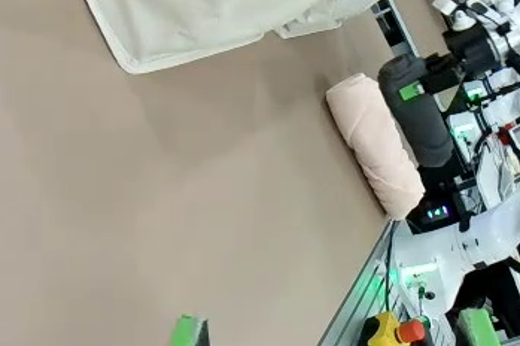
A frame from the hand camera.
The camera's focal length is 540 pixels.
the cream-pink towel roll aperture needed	7.1cm.
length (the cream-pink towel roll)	20.6cm.
